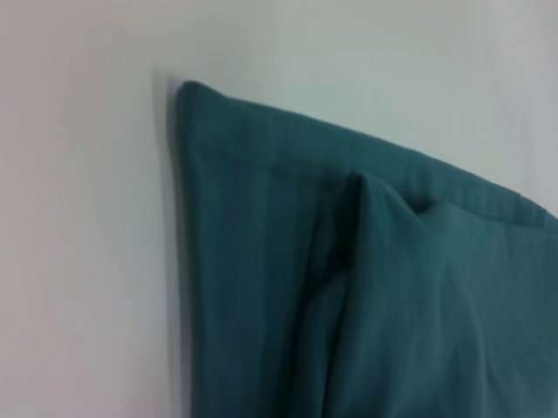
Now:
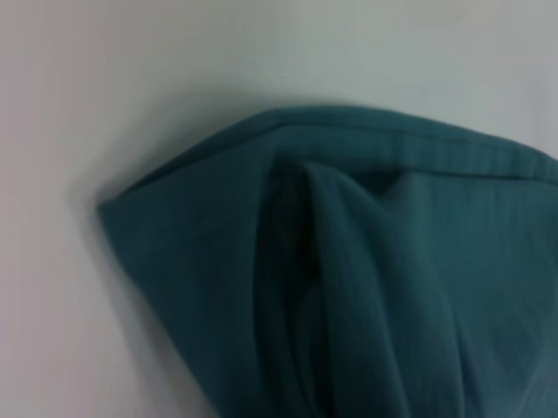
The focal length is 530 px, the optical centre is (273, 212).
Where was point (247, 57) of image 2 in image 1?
[306, 90]
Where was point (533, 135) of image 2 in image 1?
[529, 188]
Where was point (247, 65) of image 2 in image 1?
[306, 97]
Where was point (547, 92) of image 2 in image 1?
[537, 152]
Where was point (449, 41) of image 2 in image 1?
[457, 97]
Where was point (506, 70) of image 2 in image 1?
[504, 127]
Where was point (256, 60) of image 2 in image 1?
[314, 93]
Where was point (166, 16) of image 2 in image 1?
[248, 51]
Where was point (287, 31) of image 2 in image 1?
[336, 73]
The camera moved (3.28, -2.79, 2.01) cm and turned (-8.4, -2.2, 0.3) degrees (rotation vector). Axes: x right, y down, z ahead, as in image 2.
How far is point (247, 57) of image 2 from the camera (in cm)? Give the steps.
Match in image 1: (306, 90)
Lens distortion: small
Corrected for the turn = (306, 90) rotated by (8.4, 2.2, -0.3) degrees = (328, 4)
Disparity in x = 328 − 247 = 81 px
Pixels from centre = 328 − 273 = 55 px
Depth = (focal length × move right − pixels from centre × move ahead) / disparity = (530 × 3.28 − 55 × 2.01) / 81 = (1738.4 − 110.55) / 81 = 1627.85 / 81 = 20.1 cm
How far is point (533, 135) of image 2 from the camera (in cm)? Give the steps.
Match in image 1: (529, 188)
Lens distortion: small
Corrected for the turn = (529, 188) rotated by (8.4, 2.2, -0.3) degrees = (559, 106)
Disparity in y = 106 − 135 = -29 px
Pixels from centre = 106 − 212 = -106 px
Depth = (focal length × move down − pixels from centre × move ahead) / disparity = (530 × (-2.79) − (-106) × 2.01) / (-29) = (-1478.7 − (-213.06)) / (-29) = -1265.64 / (-29) = 43.6 cm
